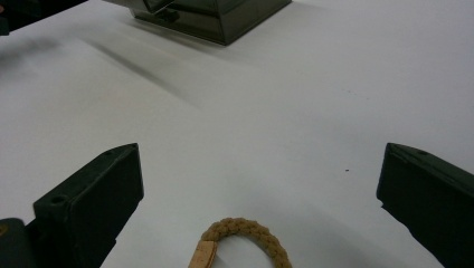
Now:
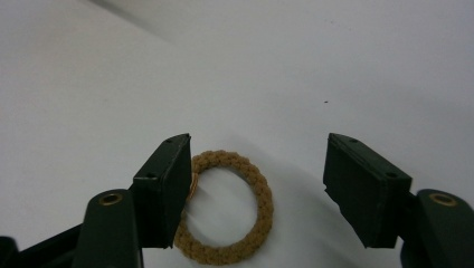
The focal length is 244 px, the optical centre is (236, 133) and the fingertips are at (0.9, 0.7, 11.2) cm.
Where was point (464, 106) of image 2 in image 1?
out of view
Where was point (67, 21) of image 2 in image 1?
[109, 86]
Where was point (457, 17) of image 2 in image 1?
out of view
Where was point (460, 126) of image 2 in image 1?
out of view
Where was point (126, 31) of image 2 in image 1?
[159, 96]
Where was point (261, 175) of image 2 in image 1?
[281, 247]
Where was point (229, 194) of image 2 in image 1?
[248, 267]
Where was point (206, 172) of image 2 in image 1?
[225, 240]
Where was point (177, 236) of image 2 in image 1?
out of view
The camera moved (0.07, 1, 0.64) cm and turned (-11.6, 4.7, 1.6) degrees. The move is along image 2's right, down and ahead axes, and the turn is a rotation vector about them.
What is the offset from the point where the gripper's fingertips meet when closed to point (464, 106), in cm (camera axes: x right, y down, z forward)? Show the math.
Match in image 1: out of view, so can't triangulate
Depth ≈ 13.8 cm
Right of the camera = (x - centre x) × depth / focal length = (464 - 236) × 13.8 / 244 = 12.9 cm
Down from the camera = (y - centre y) × depth / focal length = (106 - 133) × 13.8 / 244 = -1.5 cm
Offset = (right, down, depth) - fingertips = (12.9, -1.5, 13.8) - (0.9, 0.7, 11.2) = (12.0, -2.2, 2.6) cm
Would the fingertips close on that exact spot? no
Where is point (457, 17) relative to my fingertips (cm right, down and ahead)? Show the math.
Match in image 1: out of view, so can't triangulate
Depth ≈ 17.2 cm
Right of the camera ≈ 15.7 cm
Down from the camera ≈ -8.3 cm
Offset = (right, down, depth) - fingertips = (15.7, -8.3, 17.2) - (0.9, 0.7, 11.2) = (14.8, -9.0, 6.0) cm
Would the fingertips close on that exact spot? no
